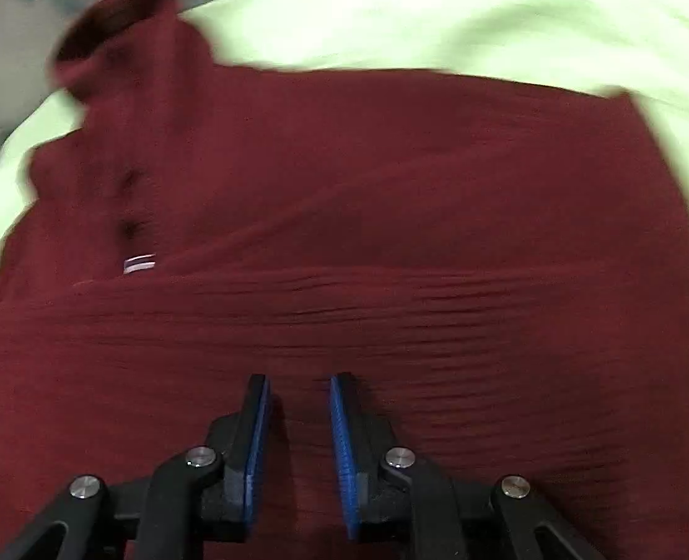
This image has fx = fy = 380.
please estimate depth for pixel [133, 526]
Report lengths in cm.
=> About 5.7 cm.
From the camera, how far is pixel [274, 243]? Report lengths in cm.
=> Maybe 14.0 cm.
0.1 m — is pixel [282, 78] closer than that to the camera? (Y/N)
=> N
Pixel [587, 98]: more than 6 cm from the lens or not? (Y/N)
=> Y
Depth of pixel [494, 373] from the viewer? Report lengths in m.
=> Around 0.102 m.
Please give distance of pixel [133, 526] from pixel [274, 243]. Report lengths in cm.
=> I get 10.6 cm.
